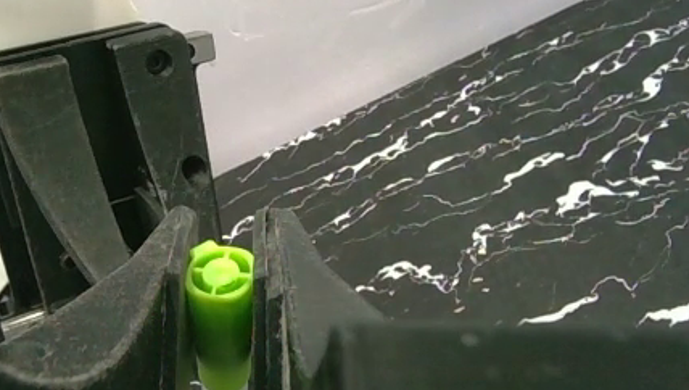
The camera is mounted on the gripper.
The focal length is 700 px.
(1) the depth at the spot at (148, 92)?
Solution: 192 millimetres.
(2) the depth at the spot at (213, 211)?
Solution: 198 millimetres.
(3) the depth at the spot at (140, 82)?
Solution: 191 millimetres.
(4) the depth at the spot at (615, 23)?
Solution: 702 millimetres.
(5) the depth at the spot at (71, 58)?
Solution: 190 millimetres.
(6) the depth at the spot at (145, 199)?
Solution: 196 millimetres.
